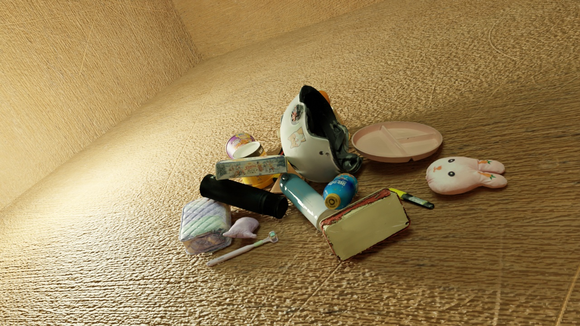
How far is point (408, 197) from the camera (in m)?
0.917
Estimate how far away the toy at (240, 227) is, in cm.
105.4
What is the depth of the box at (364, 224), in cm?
83.8
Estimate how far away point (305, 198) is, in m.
0.983
